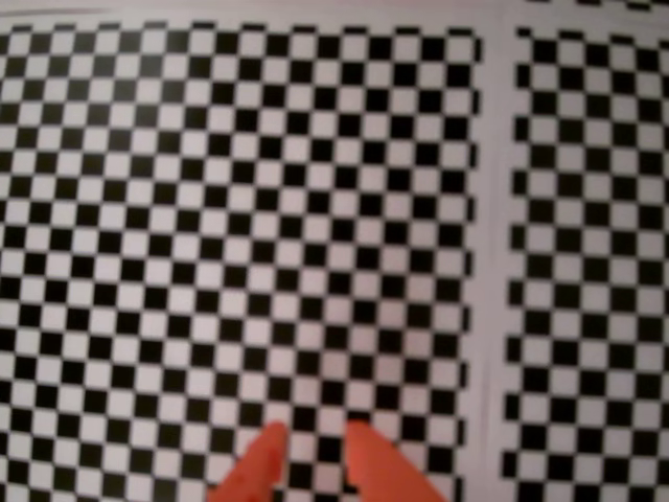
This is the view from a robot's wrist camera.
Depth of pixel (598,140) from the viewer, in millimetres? around 76 mm
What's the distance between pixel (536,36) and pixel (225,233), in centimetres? around 7.9 cm
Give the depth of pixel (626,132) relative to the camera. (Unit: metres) around 0.076 m
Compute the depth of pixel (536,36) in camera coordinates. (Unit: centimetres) around 7.8 cm
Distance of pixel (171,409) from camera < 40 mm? no
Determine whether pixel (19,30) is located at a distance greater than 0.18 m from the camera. no
